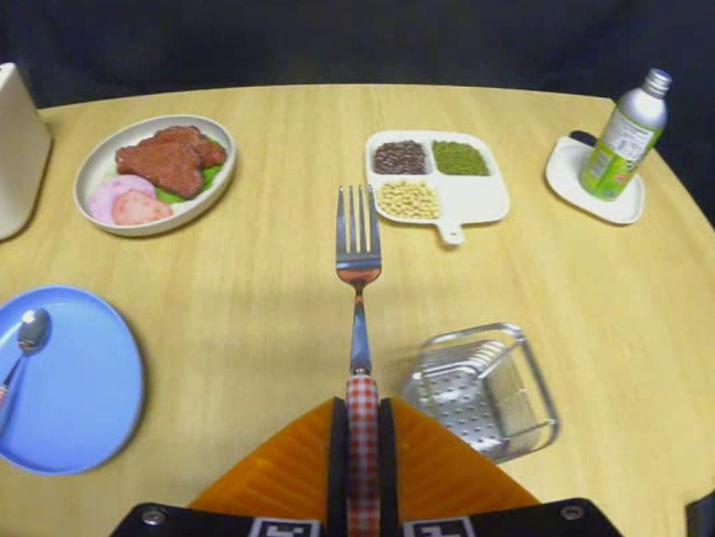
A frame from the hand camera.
Prompt: Assuming identical actual sizes, which would cover fewer pixels: the spoon at pixel 11,376 or the green-labelled bottle at pixel 624,135? Answer in JSON.
Response: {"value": "the green-labelled bottle"}

Prompt: Which half of the frame is the worse place to drop a tool that must not touch the part of the white oval plate at pixel 99,176, left or right? Answer in JSON.
Response: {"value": "left"}

Prompt: A sideways reach starts at the spoon at pixel 11,376 and ends at the green-labelled bottle at pixel 624,135. Which image direction is that, right or left? Answer in JSON.
Response: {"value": "right"}

Prompt: Which way should the wrist camera pan, left or right, to bring the white oval plate at pixel 99,176 to the middle of the image? Answer in JSON.
Response: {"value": "left"}

